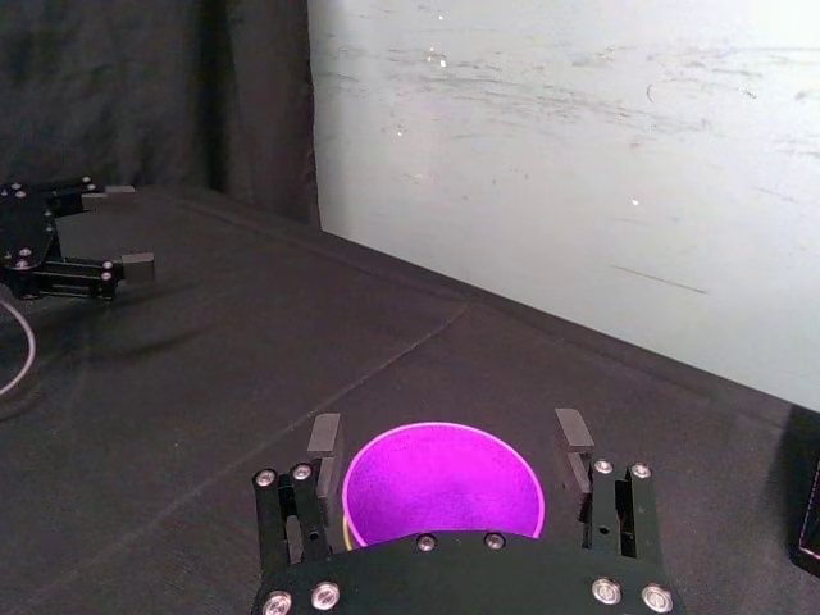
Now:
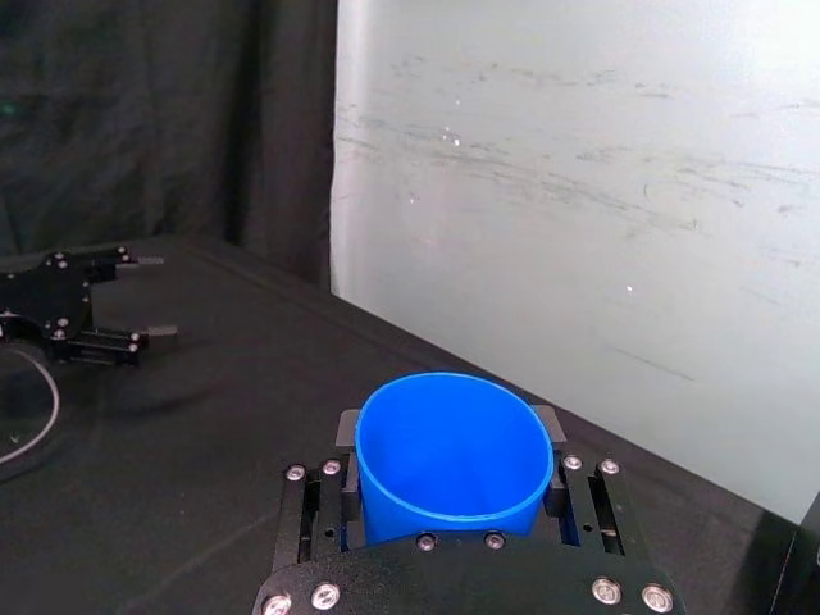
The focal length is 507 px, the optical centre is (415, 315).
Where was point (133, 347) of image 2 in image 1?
[107, 276]
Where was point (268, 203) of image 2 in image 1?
[249, 147]
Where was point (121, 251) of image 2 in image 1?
[85, 181]
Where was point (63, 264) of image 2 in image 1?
[21, 194]
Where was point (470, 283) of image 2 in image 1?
[467, 215]
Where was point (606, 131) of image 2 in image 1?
[604, 30]
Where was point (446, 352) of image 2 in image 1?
[447, 278]
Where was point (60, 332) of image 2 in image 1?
[23, 262]
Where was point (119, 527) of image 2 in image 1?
[110, 463]
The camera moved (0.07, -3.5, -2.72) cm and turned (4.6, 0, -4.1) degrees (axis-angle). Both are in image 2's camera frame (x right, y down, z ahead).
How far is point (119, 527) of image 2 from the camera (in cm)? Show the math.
In image 1: (110, 463)
Lens distortion: small
With the camera's turn undone = (110, 463) rotated by (-4.6, 0, 4.1) degrees = (91, 485)
Disparity in y = 485 - 527 = -42 px
Pixels from centre = 485 - 315 = 170 px
Depth = (focal length · move down - pixels from centre · move ahead) / disparity = (507 · (-3.5) - 170 · (-2.72)) / (-42) = (-1774.5 - (-462.4)) / (-42) = -1312.1 / (-42) = 31.2 cm
